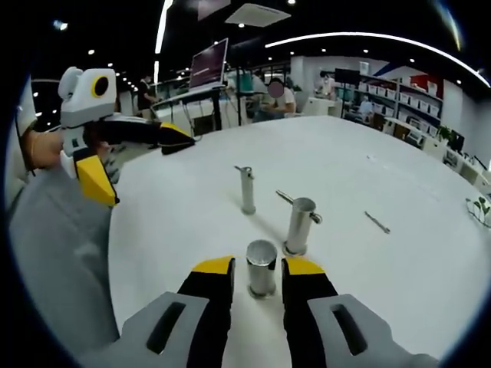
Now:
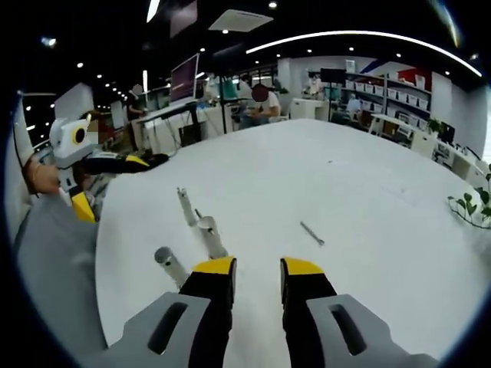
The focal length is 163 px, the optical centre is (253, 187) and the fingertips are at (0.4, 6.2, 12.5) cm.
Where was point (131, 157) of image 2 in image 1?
[167, 124]
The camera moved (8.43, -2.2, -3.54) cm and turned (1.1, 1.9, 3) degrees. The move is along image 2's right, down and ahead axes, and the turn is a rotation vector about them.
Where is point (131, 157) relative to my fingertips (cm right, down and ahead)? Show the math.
Same point in image 1: (167, 124)
Lens distortion: too large to triangulate
Depth by eye ≈ 22.2 cm
Right of the camera ≈ -21.1 cm
Down from the camera ≈ -5.2 cm
Offset = (right, down, depth) − fingertips = (-21.1, -5.2, 22.2) − (0.4, 6.2, 12.5) = (-21.5, -11.4, 9.7) cm
Would closing now pinch that exact spot? no
